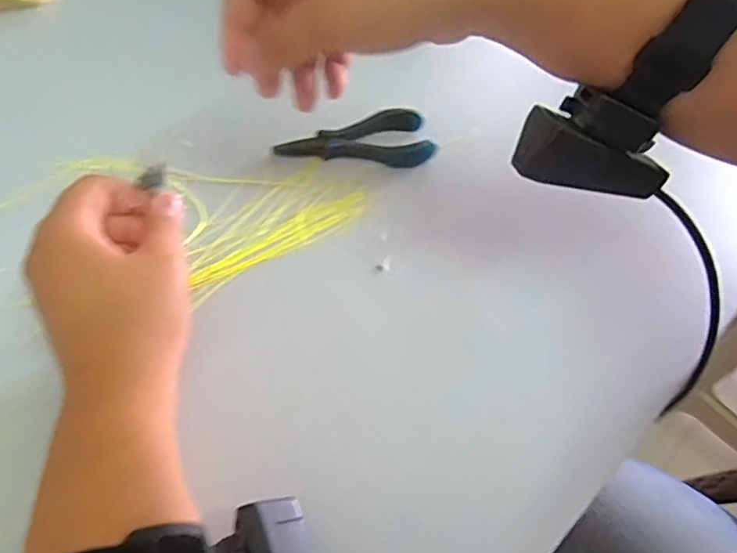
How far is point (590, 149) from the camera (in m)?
0.257
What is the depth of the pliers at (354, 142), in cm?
42.6
